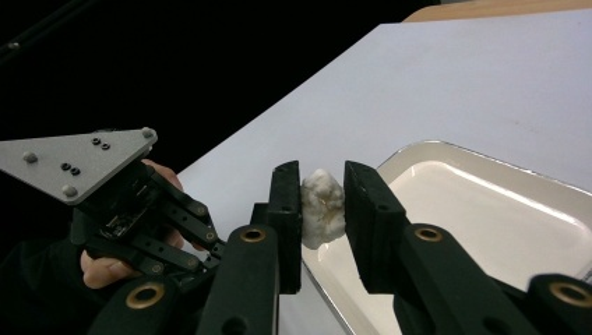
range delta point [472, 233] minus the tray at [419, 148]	-64 mm
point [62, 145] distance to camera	175 mm
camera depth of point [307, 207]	97 mm
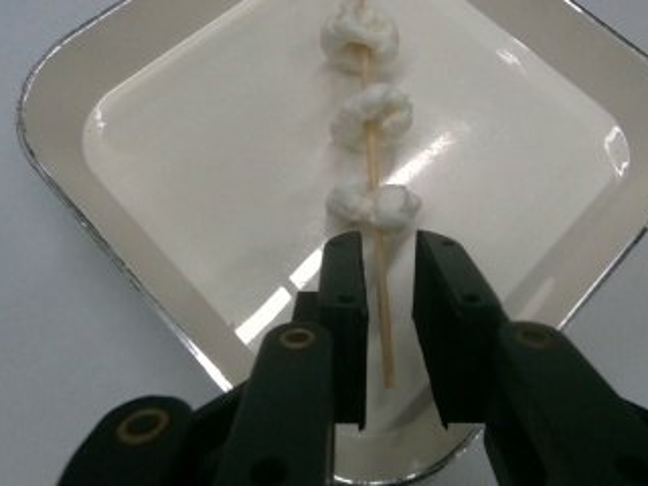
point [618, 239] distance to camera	114 mm
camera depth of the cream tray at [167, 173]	133 mm
